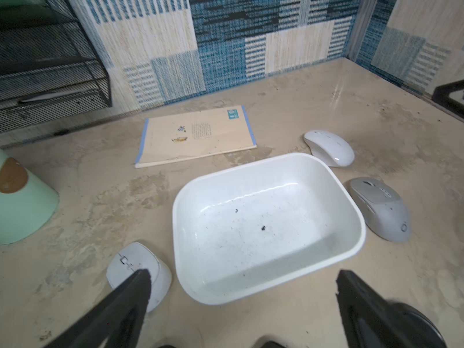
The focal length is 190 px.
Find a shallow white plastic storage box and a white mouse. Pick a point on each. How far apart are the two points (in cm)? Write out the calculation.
Shallow white plastic storage box: at (268, 221), depth ≈ 32.4 cm
White mouse: at (331, 149), depth ≈ 38.6 cm
Difference across the image ≈ 17.7 cm
Depth difference = 38.6 − 32.4 = 6.2 cm
Distance = √(difference across the image² + depth difference²) = √(17.7² + 6.2²) = 18.8 cm
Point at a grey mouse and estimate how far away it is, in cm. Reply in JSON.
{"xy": [379, 202], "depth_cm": 30.1}
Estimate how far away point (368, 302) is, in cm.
7.4
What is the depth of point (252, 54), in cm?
59.5
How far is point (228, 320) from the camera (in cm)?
24.7
